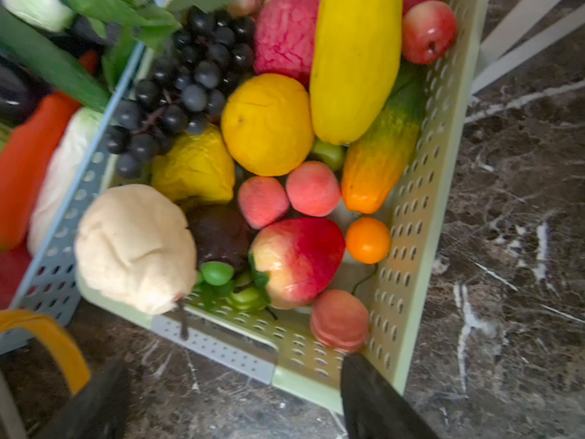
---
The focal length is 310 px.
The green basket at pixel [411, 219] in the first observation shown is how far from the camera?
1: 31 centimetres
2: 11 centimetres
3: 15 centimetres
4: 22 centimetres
4
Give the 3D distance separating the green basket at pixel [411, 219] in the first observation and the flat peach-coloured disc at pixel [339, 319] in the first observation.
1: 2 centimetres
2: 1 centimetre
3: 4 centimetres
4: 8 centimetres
4
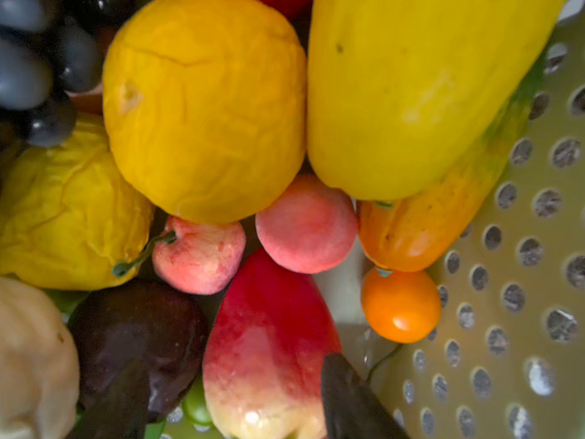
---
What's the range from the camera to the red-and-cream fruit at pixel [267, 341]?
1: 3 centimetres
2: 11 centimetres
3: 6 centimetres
2
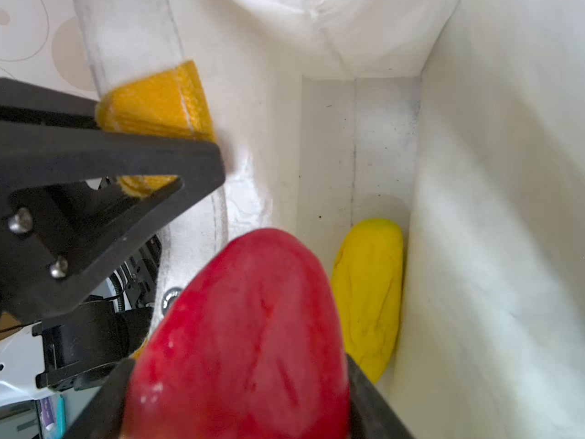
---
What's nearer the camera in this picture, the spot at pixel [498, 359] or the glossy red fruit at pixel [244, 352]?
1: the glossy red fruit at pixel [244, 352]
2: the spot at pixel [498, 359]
1
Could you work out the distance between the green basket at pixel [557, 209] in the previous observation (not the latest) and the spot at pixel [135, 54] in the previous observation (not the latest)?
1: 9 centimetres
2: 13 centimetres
2
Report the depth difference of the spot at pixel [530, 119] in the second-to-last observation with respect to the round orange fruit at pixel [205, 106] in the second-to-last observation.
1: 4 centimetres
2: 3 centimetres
1
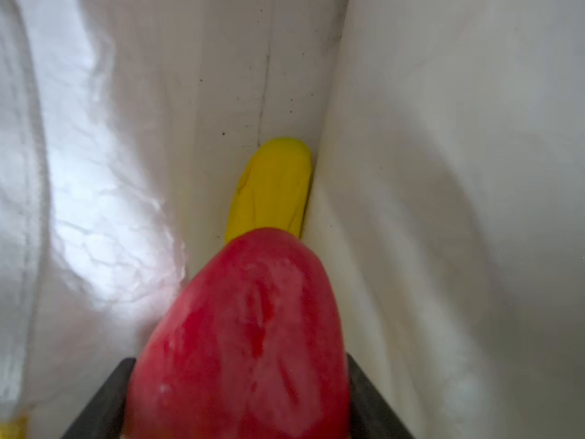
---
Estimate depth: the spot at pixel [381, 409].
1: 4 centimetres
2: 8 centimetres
2
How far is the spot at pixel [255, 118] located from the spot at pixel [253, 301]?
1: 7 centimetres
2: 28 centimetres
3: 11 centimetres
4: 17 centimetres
4
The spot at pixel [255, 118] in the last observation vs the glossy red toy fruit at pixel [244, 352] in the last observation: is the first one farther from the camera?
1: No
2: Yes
2
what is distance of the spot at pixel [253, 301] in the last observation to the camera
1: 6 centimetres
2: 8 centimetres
2
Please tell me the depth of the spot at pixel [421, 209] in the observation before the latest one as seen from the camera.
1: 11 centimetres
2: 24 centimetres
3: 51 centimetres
2
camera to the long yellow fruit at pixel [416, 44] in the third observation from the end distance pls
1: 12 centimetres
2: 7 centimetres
2
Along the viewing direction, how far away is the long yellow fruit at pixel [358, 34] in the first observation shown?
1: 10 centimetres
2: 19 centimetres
2
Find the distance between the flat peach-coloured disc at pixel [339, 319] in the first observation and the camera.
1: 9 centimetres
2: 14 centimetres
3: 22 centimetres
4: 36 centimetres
3
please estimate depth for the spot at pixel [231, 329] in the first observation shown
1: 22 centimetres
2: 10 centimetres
1
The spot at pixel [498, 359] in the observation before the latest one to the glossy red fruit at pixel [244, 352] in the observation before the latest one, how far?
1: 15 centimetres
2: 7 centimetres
1
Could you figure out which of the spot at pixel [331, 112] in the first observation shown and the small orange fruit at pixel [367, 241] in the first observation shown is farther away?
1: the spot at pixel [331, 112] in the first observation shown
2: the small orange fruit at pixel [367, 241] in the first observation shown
2
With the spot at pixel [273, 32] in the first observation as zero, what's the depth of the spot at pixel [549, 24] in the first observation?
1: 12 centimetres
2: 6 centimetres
2
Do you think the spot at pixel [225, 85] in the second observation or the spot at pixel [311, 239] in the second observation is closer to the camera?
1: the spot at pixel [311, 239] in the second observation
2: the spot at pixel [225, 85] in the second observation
2
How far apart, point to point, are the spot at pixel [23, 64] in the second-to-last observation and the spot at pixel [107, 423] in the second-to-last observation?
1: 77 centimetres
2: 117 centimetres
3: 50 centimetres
3
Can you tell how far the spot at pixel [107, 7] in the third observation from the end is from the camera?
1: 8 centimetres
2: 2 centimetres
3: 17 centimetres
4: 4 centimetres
1
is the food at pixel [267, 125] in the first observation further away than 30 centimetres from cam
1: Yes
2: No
2
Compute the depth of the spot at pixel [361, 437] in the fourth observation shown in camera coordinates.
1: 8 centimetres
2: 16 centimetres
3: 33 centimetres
1
